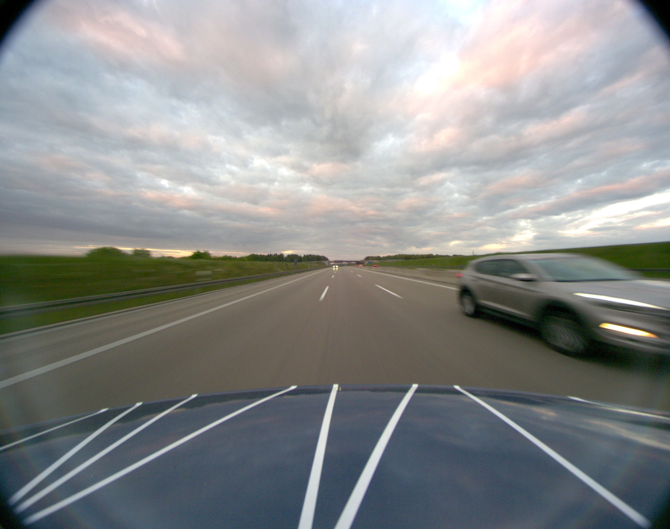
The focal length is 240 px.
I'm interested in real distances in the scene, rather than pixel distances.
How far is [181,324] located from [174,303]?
5.34 meters

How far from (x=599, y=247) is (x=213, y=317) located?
146 ft

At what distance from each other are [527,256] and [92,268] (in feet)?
174

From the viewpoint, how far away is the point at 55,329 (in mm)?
6901

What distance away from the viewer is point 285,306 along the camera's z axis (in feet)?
31.5

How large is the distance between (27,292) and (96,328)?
533 cm

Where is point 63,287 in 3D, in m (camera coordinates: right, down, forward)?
(-11.98, 0.91, 10.33)

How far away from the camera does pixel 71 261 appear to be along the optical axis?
40.5ft

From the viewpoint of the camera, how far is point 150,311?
9.71m

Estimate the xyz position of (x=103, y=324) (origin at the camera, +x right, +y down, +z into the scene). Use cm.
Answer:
(-751, 184, 759)

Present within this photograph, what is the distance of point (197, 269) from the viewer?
794 inches

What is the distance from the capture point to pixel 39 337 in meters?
6.27

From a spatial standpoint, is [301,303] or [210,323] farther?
[301,303]

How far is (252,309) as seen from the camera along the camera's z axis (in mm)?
9299

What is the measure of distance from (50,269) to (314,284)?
14.7 metres

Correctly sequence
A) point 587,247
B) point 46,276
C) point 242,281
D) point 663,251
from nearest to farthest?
point 46,276 < point 242,281 < point 663,251 < point 587,247

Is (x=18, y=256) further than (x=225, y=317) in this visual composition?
Yes

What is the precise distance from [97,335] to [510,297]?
438 inches

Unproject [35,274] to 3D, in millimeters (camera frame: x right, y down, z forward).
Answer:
(-12708, 302, 9937)

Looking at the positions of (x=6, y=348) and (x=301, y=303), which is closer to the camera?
(x=6, y=348)

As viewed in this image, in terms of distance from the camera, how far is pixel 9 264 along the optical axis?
979cm

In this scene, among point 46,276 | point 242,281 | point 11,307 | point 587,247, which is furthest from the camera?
point 587,247

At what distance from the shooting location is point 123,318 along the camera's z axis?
8354 mm
